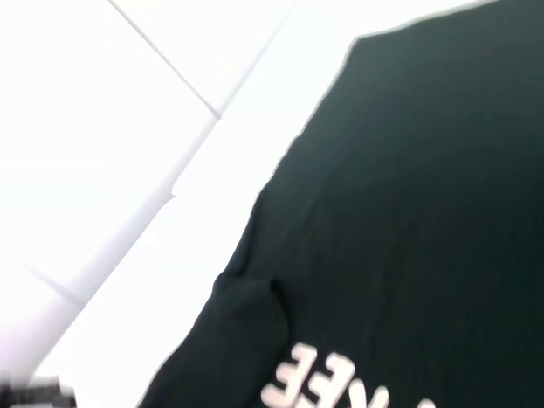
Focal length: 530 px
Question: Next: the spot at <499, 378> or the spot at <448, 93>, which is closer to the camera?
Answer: The spot at <499, 378>.

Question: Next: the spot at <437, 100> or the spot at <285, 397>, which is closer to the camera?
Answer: The spot at <285, 397>.

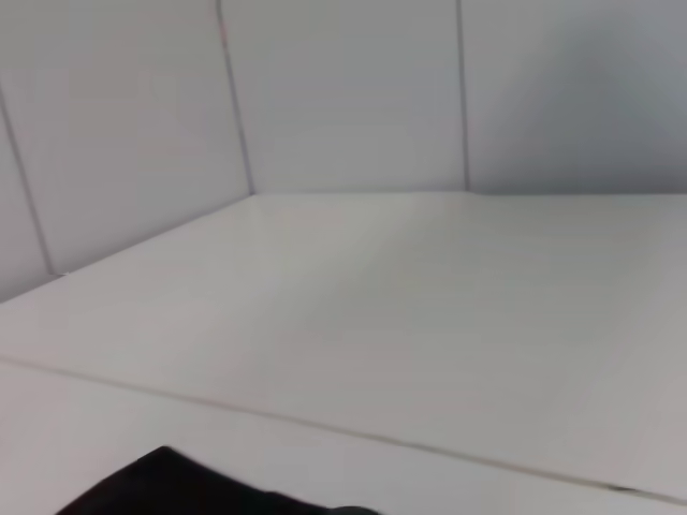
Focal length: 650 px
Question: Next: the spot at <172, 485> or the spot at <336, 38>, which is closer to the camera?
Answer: The spot at <172, 485>.

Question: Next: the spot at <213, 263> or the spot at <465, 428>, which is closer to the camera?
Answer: The spot at <465, 428>.

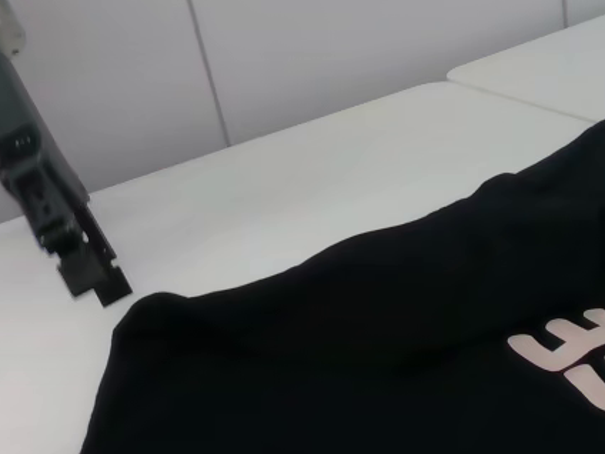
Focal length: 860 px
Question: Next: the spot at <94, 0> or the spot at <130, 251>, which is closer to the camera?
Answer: The spot at <130, 251>.

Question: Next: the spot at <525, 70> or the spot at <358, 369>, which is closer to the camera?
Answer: The spot at <358, 369>.

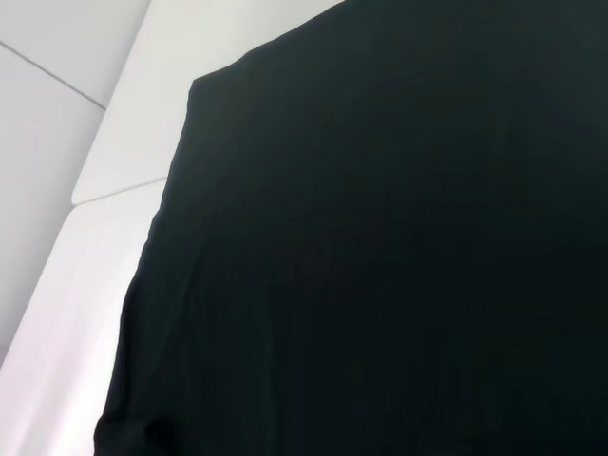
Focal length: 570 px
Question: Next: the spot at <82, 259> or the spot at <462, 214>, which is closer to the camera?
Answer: The spot at <462, 214>.

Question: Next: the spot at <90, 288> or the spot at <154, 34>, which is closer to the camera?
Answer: The spot at <90, 288>.

